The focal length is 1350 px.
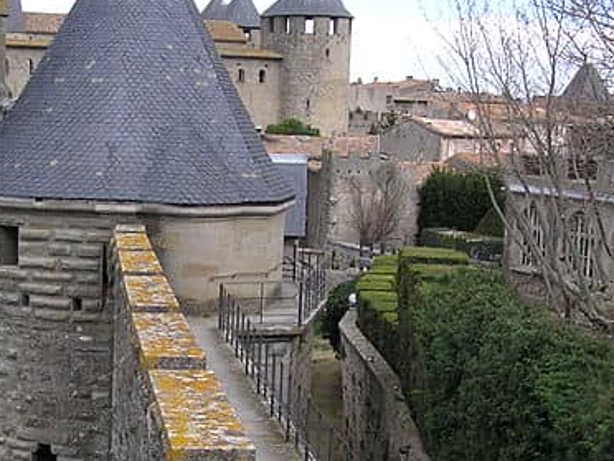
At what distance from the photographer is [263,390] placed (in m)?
9.64

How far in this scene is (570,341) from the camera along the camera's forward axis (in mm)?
11935

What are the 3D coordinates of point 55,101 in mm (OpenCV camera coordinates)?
(-1970, -1008, 10560)

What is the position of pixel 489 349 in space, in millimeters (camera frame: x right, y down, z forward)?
(1688, 1106, 12629)

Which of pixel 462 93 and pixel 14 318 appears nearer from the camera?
pixel 14 318

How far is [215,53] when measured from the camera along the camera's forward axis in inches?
444

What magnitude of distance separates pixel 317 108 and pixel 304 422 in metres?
52.6

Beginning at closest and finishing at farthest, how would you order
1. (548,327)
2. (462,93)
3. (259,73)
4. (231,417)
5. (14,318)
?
1. (231,417)
2. (14,318)
3. (548,327)
4. (462,93)
5. (259,73)

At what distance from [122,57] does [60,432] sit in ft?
9.68

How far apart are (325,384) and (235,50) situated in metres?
36.6

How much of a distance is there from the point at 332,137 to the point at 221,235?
4860 cm

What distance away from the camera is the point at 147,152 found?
10.2 meters

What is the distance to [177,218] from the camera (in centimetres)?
1020

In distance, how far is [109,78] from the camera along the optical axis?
10.5 m

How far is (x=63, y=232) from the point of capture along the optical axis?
10.1m

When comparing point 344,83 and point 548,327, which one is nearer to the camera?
point 548,327

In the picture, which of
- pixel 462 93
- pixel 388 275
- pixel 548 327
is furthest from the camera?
pixel 388 275

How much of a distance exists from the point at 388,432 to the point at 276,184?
7.90 meters

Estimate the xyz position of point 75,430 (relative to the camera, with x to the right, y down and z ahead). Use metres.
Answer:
(-1.75, 1.51, 10.06)

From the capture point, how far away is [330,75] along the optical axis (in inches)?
2416

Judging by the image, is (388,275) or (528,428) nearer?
(528,428)

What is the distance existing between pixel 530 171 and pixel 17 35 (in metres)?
27.7

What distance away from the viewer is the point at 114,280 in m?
9.63
